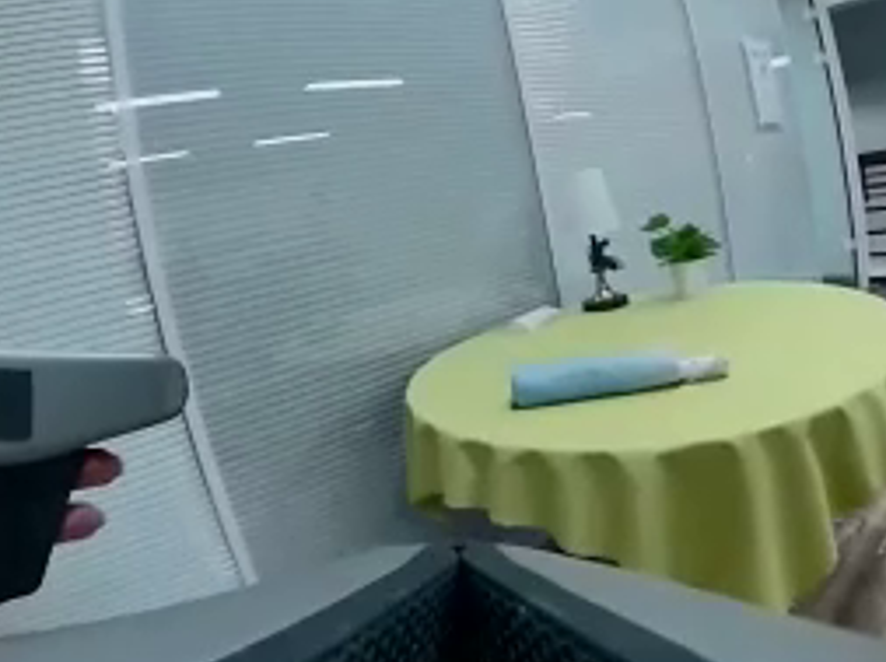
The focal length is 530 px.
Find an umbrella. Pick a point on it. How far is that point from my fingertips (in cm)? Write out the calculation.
Where the fingertips would meet: pixel (430, 517), depth ≈ 10.7 cm
Umbrella: pixel (621, 383), depth ≈ 78.8 cm
Forward = object depth − fingertip depth = 78.8 − 10.7 = 68.1 cm
Right of the fingertips ≈ 25.1 cm
Down from the fingertips ≈ 12.4 cm
Total distance = √(forward² + right² + down²) = √(68.1² + 25.1² + 12.4²) = 73.6 cm
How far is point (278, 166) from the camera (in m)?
1.197
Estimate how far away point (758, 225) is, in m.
2.474
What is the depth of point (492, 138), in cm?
155.2
